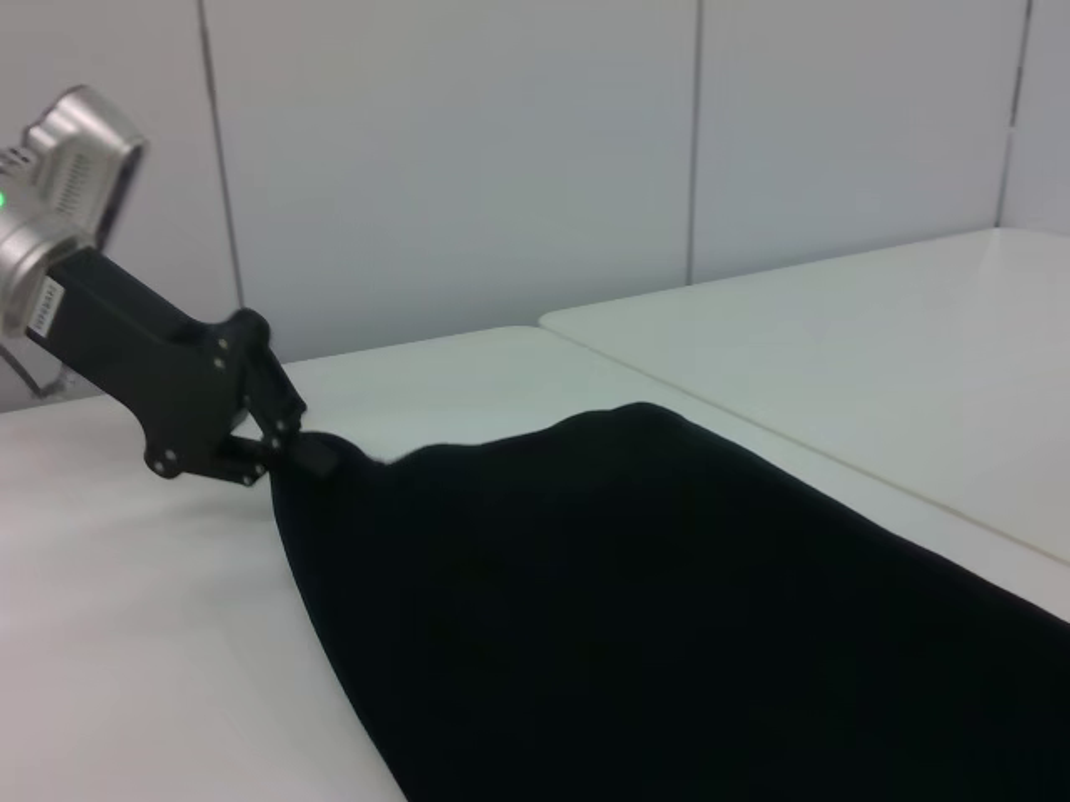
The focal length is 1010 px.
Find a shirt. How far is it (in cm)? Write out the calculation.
Position in the image: (669, 620)
Opposite edges: (305, 602), (1029, 602)
Apparent span = 1029 − 305 = 724 px
True span ≈ 29.6 cm
Distance = focal length × true span ÷ apparent span = 1010 × 29.6 ÷ 724 = 41.3 cm
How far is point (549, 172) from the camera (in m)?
0.853
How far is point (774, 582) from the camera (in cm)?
42.7
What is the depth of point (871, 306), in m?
0.836
